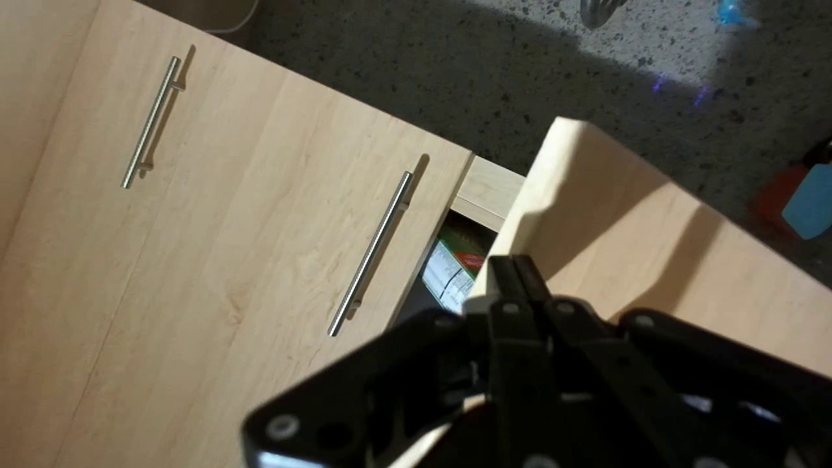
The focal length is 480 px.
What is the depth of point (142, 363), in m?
0.67
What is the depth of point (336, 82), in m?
0.98
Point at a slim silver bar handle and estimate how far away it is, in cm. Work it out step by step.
Position in the image: (351, 301)
Edges: (334, 336), (412, 175)
Apparent size = √((412 − 334)² + (336 − 175)²) = 179 px
Physical size ≈ 20.6 cm
Depth = focal length × physical size / apparent size = 480 × 20.6 / 179 = 55.2 cm
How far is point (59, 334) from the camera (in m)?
0.75
